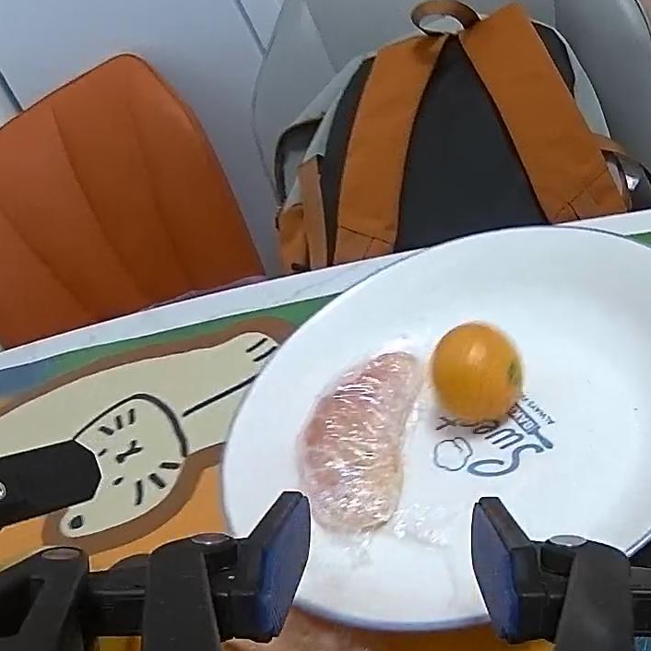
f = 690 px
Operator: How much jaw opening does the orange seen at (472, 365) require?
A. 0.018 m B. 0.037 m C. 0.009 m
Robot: B
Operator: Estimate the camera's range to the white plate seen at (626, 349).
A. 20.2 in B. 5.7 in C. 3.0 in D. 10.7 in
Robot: D
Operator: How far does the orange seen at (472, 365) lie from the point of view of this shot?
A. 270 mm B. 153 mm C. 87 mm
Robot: A
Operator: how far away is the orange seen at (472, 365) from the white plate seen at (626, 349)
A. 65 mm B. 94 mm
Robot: A
